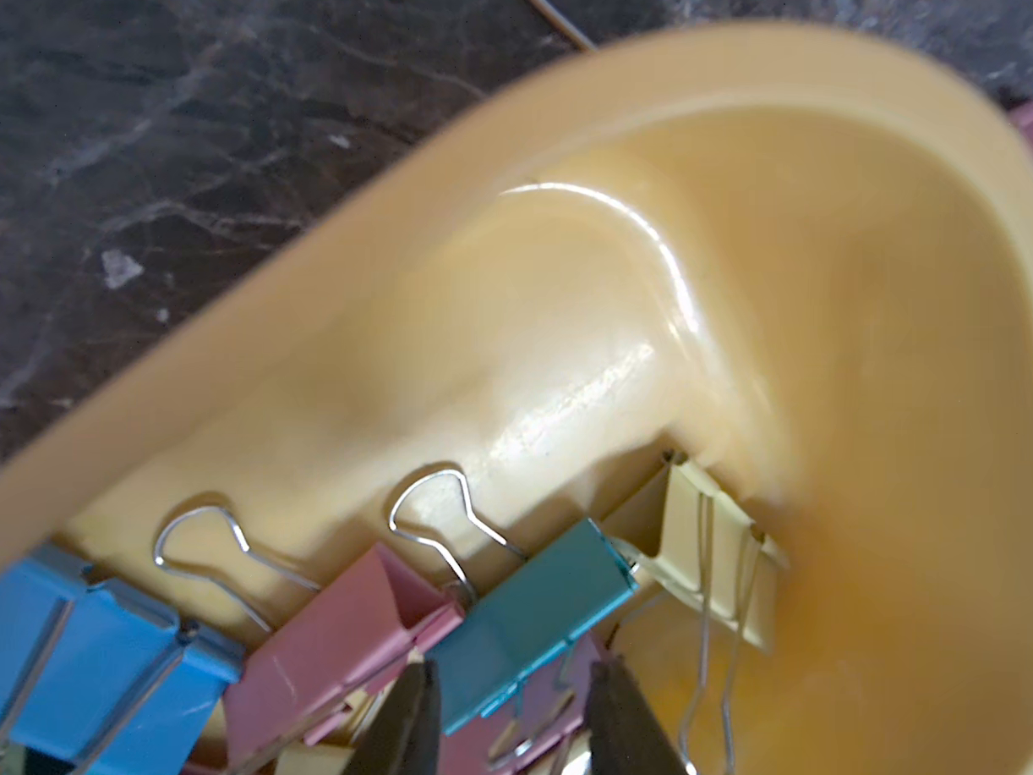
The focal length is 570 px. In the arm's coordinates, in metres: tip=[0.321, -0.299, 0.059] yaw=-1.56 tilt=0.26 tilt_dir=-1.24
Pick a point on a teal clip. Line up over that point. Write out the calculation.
Teal clip: pixel (530, 621)
Going straight down, the gripper lands at: (472, 538)
Gap right in the picture ≈ 0.010 m
Gap up in the picture ≈ -0.014 m
Picture right, in the arm's axes = (cos(yaw), sin(yaw)) = (cos(-1.56), sin(-1.56)) = (0.011, -1.000)
Picture up, in the arm's axes = (-sin(yaw), cos(yaw)) = (1.000, 0.011)
Move = gap right * picture right + gap up * picture up = 0.010 * (0.011, -1.000) + (-0.014) * (1.000, 0.011) = (-0.014, -0.010) m
Target = tip + move = (0.321, -0.299) + (-0.014, -0.010) = (0.307, -0.309) m
Distance to move = sqrt((-0.014)^2 + (-0.010)^2) = 0.017 m
Lined up before the move (within 0.02 m)? 0.017 < 0.02, so yes
